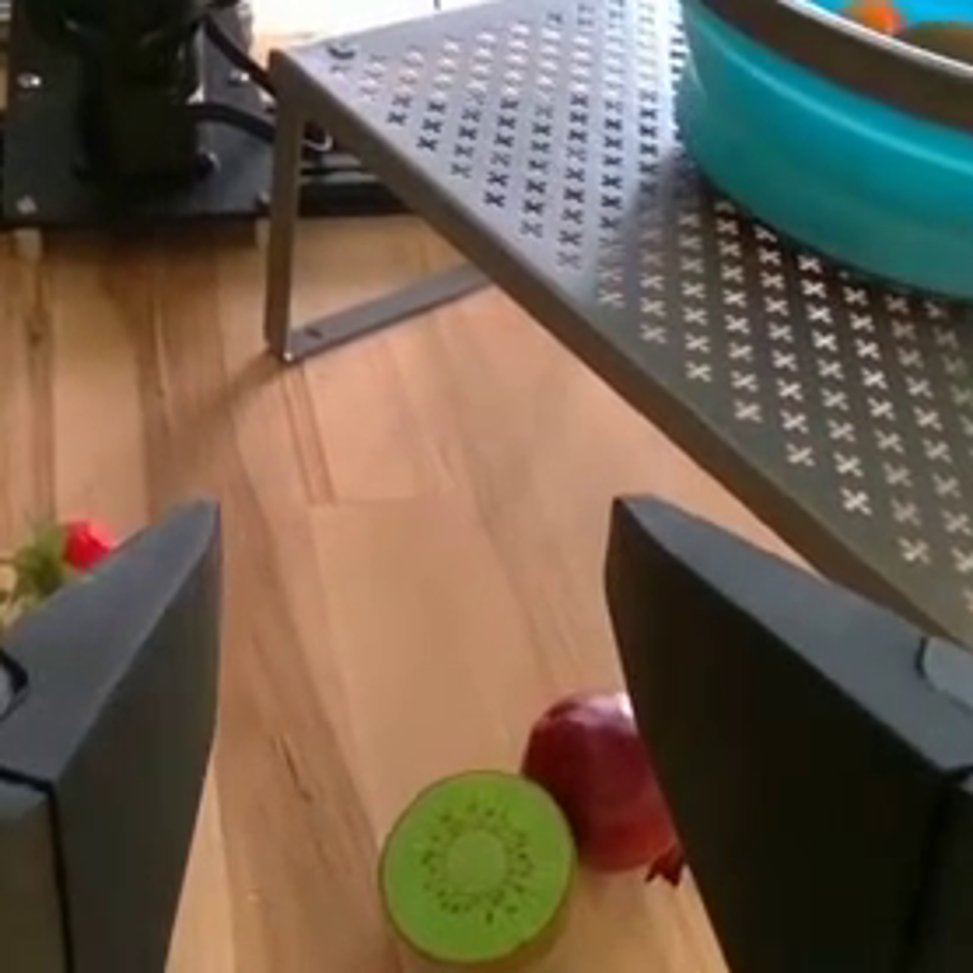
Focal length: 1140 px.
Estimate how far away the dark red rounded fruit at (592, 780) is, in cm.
29.5
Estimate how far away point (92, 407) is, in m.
0.44
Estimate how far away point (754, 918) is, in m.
0.08
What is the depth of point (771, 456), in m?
0.26
